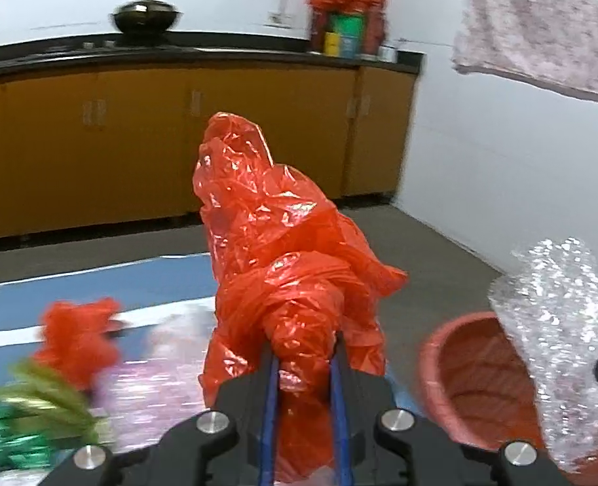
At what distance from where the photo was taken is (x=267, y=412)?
0.274 feet

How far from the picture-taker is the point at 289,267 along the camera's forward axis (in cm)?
12.7

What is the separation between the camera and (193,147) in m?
1.60

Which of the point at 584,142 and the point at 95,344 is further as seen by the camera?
the point at 584,142

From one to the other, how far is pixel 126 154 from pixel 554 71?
1.71m

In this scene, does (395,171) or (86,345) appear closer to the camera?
(86,345)

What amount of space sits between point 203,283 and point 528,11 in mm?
1617

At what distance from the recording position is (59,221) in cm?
145.8

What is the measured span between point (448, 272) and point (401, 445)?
5.409ft

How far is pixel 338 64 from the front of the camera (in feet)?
5.57

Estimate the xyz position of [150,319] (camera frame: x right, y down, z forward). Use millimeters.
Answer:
(-159, 81, 405)

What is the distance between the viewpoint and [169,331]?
32.3 centimetres

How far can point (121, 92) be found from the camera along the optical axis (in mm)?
1359

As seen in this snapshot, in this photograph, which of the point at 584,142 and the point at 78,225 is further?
the point at 78,225

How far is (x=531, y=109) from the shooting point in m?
1.35

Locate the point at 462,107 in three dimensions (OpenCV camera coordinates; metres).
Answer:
(0.758, -0.634, 1.687)

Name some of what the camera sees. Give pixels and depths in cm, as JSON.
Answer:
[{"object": "green foil wrapper", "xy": [5, 422], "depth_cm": 21.7}, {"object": "red basket", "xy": [471, 376], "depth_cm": 48.7}, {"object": "crumpled red plastic bag", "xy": [291, 265], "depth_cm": 12.8}]

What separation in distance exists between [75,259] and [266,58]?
1.12 m
